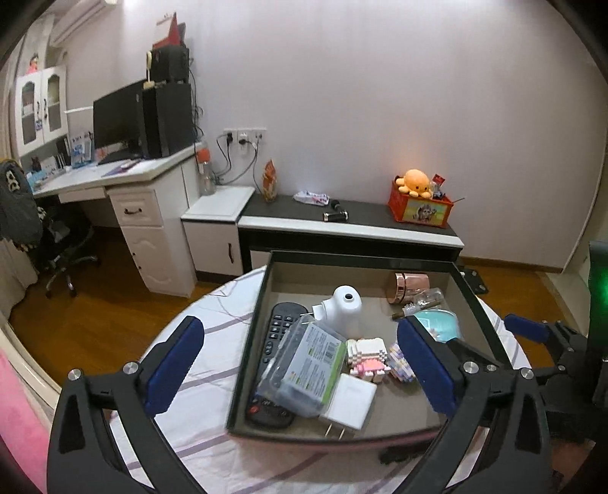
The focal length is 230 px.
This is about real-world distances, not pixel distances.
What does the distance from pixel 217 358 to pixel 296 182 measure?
120.0 centimetres

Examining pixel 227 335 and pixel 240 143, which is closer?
pixel 227 335

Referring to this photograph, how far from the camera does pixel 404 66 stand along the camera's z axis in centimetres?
85.7

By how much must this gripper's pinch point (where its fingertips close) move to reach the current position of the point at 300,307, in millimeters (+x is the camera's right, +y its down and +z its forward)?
(2, 35, 148)

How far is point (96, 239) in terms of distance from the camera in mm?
1581

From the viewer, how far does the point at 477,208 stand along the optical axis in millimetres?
1278

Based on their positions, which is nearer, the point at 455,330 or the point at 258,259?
the point at 455,330

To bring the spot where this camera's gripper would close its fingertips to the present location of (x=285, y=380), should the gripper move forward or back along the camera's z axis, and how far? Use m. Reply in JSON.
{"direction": "forward", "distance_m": 0.030}

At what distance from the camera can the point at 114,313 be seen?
1023 millimetres

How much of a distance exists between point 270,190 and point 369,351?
1.143 metres

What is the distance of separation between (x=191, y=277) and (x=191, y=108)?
37.53 inches

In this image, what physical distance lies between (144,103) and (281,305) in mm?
1116

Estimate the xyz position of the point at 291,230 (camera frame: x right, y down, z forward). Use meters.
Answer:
(-0.032, -0.088, 1.062)

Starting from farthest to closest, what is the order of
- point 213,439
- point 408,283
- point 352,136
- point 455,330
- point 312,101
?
point 352,136
point 312,101
point 408,283
point 455,330
point 213,439

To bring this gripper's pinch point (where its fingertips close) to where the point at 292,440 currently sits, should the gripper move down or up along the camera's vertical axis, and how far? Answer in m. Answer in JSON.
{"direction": "down", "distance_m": 0.100}

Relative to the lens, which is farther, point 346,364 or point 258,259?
point 258,259

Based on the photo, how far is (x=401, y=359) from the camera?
0.207 metres

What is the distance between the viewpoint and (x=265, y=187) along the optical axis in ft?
4.078

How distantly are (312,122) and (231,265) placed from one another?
0.880m

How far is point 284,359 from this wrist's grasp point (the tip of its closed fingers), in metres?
0.071

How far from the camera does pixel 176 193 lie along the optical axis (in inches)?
39.08

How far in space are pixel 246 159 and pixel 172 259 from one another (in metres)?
0.685

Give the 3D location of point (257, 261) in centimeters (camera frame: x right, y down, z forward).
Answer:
(-21.3, 5.7, 119.5)

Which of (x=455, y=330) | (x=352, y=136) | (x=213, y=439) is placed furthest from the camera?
(x=352, y=136)

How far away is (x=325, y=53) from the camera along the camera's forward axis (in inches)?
34.40

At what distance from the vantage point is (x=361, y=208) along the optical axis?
1.256 meters

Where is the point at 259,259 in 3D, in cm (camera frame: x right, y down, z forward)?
(-19.9, 4.7, 118.5)
